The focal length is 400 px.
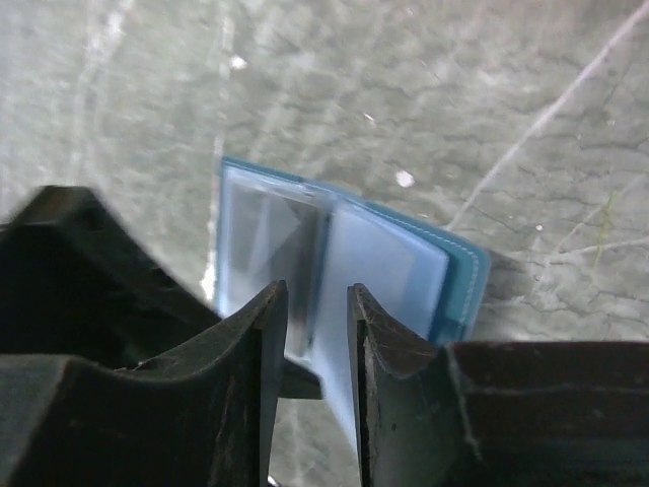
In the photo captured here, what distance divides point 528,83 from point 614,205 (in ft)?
0.161

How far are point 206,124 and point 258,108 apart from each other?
0.144 ft

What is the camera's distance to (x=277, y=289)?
141 mm

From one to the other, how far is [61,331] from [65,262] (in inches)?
0.91

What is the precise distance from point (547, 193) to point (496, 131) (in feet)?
0.093

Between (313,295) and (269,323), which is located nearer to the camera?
(269,323)

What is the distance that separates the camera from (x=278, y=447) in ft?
0.858

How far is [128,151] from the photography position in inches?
11.38

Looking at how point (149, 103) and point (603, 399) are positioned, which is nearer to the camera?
point (603, 399)

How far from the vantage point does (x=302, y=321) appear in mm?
207

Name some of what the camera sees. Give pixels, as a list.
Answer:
- card holder (390, 274)

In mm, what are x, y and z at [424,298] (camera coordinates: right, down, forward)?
(35, 22, 151)

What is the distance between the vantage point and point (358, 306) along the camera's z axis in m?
0.118

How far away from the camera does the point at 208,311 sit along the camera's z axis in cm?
15.3

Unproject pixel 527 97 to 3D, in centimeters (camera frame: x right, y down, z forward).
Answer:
(6.7, -4.9, 13.6)

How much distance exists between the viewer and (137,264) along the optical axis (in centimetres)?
14.0

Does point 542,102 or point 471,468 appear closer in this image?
point 471,468

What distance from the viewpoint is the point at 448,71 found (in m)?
0.149
